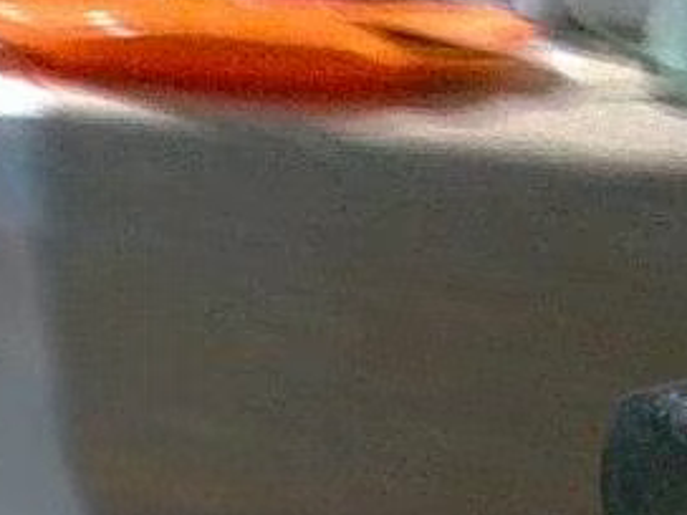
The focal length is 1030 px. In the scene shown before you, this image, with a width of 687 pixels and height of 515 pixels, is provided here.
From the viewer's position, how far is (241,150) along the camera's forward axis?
27.5 centimetres

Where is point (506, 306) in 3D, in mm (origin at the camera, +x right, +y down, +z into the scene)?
(43, 14, 285)

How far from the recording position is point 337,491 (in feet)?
1.03

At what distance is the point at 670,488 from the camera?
0.09 metres

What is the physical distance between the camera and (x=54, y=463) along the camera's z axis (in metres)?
0.33

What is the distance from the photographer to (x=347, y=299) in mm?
287

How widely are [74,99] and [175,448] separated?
0.360 feet

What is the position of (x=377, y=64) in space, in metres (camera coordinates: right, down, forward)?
(0.009, -0.055, 0.305)

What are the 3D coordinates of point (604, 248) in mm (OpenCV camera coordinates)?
(66, -1, 278)

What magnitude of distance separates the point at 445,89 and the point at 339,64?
43 mm

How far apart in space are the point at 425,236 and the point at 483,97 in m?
0.07

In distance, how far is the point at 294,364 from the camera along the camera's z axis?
29.6 centimetres

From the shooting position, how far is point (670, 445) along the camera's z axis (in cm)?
9.4

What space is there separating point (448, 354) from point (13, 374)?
5.33 inches

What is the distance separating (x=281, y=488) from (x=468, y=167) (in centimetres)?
11.5

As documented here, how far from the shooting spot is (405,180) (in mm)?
275

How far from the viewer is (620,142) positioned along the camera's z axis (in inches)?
10.80

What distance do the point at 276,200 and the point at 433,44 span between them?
0.09 m
